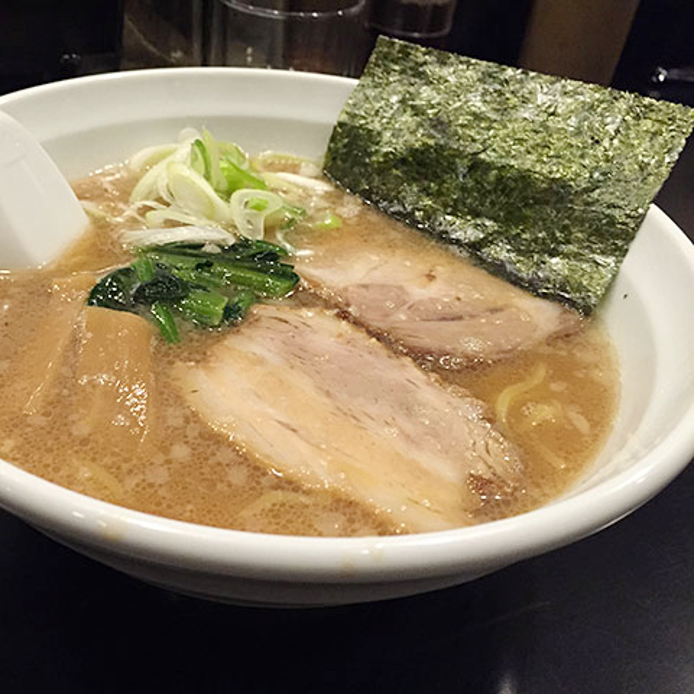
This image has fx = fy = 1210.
**Question:** depth from camera for the cooked green vegetable @ (195, 284)
In centimeters, please.
**Answer:** 32.4 cm

**Question:** Does the camera see the sliced chashu pork @ (350, 418) at a greater distance than the point at (360, 554)? Yes or no?
**Answer:** Yes

**Question:** Depth reading at the point at (223, 349)? In centimeters, please.
**Answer:** 30.5 cm

